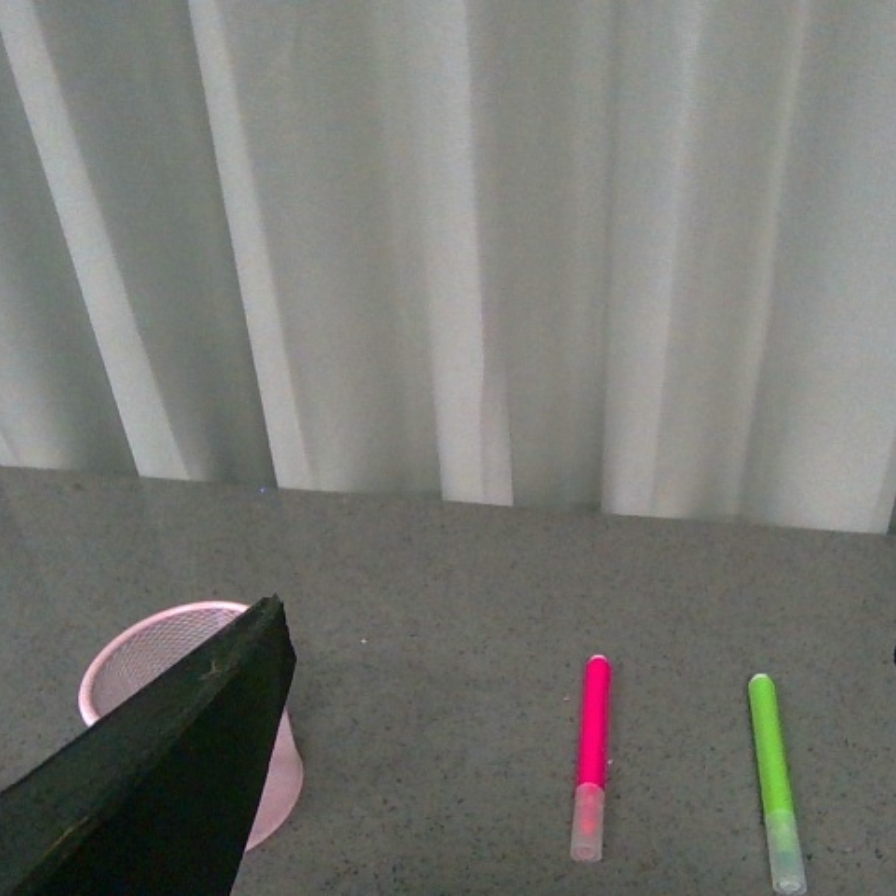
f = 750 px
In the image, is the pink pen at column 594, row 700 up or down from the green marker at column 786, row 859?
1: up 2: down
1

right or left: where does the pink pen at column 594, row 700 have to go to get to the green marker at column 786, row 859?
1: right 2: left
1

